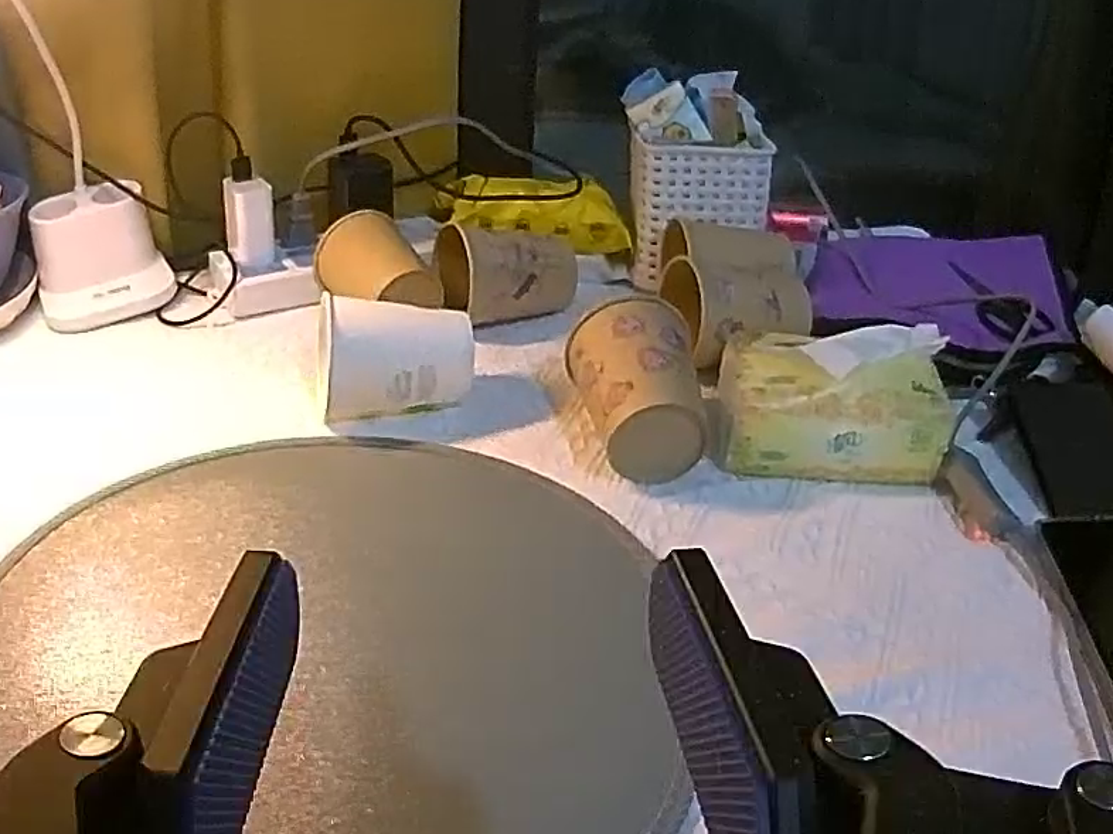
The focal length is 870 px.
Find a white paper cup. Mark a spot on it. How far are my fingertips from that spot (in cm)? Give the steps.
Where the fingertips would meet: pixel (482, 579), depth ≈ 12.9 cm
White paper cup: pixel (385, 356), depth ≈ 45.9 cm
Ahead = object depth − fingertip depth = 45.9 − 12.9 = 33.0 cm
Right of the fingertips ≈ -4.8 cm
Down from the fingertips ≈ -2.8 cm
Straight-line distance = √(ahead² + right² + down²) = √(33.0² + (-4.8)² + (-2.8)²) = 33.5 cm
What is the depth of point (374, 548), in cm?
39.1
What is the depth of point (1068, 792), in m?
0.06
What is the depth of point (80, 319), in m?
0.58
